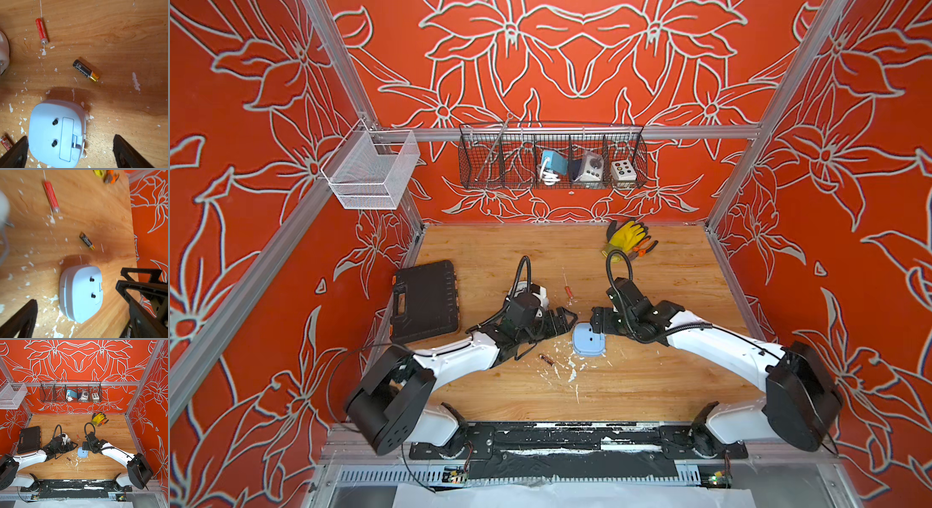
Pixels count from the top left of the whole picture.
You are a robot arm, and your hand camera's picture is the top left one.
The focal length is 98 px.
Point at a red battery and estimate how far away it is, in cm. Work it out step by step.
Position in the image: (41, 31)
Endpoints: (38, 18), (45, 44)
Apparent size = sqrt((45 - 38)^2 + (44 - 18)^2) = 27 px
Physical size ≈ 5.0 cm
Depth = focal length * physical size / apparent size = 98 * 5.0 / 27 = 18.1 cm
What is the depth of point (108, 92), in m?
0.16
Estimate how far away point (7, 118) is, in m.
0.22
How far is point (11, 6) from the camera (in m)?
0.23
